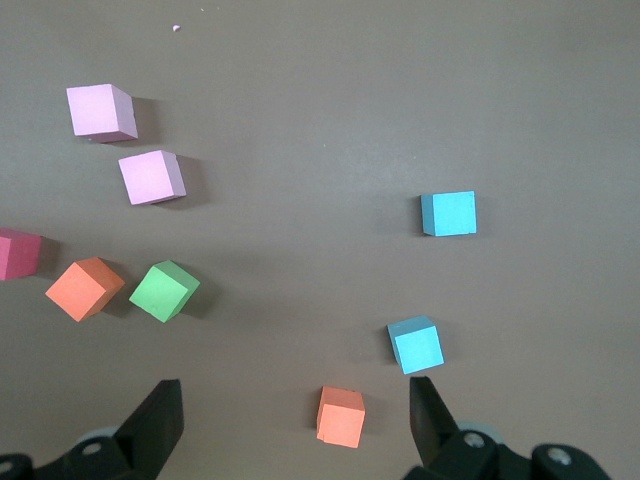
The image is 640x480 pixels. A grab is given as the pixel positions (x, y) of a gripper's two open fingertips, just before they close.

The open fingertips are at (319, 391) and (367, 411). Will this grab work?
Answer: Yes

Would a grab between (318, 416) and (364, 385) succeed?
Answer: No

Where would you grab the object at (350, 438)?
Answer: [[312, 411], [365, 419]]

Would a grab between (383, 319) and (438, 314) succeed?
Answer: No

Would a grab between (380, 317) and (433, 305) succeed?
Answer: No

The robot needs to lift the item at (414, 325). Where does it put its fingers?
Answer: [[387, 349], [440, 335]]

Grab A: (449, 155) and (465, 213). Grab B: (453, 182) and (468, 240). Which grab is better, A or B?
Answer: B

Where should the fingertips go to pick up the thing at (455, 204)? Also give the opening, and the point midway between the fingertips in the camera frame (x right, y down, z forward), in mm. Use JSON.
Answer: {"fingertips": [[428, 237], [465, 188]], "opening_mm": 90, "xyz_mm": [181, -42, 562]}

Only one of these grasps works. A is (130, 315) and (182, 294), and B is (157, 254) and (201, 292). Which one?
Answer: B

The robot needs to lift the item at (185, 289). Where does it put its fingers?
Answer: [[143, 273], [190, 306]]

